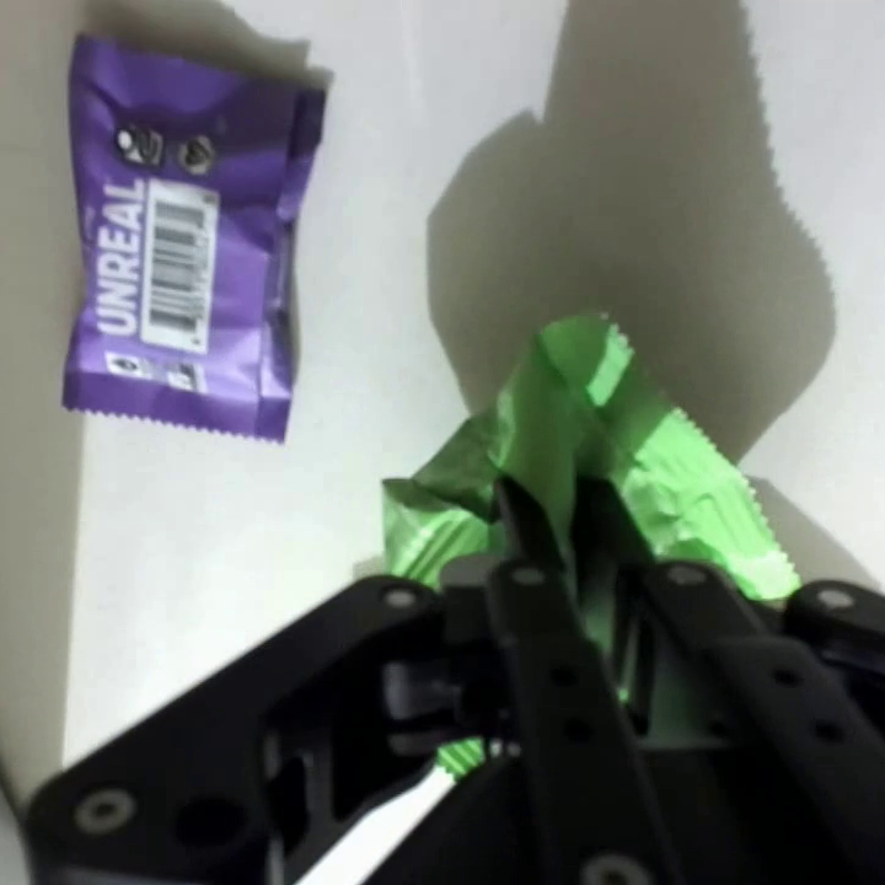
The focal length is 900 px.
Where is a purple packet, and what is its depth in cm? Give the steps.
Position in the image: (193, 137)
Opposite edges: (159, 420), (200, 64)
Span in pixels = √((200 - 159)² + (420 - 64)²) = 358 px
Physical span ≈ 7.2 cm
Depth = focal length · physical span / span in pixels = 900 · 7.2 / 358 = 18.1 cm
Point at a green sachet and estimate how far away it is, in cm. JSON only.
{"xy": [582, 419], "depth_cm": 16.2}
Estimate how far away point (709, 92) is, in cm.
17.3
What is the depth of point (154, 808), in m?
0.08
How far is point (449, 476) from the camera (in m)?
0.17
